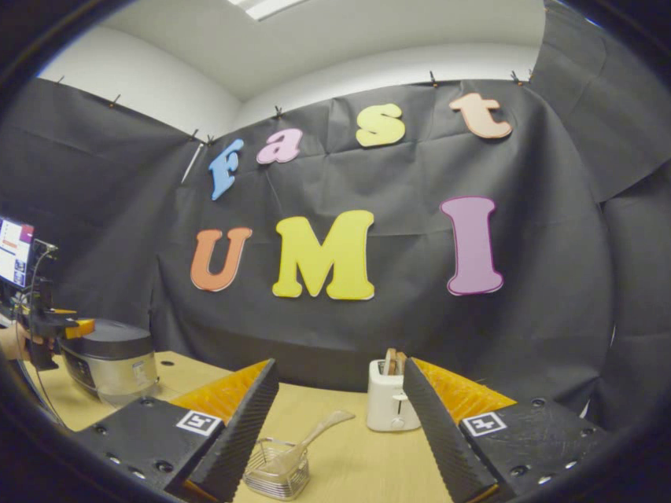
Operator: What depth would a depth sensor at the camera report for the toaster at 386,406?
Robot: 40.5 cm
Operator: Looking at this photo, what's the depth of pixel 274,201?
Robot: 98.6 cm
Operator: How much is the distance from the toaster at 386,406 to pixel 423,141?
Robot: 88.0 cm
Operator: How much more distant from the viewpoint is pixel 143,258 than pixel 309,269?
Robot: 30.7 cm
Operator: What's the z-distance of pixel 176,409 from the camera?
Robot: 6.5 cm
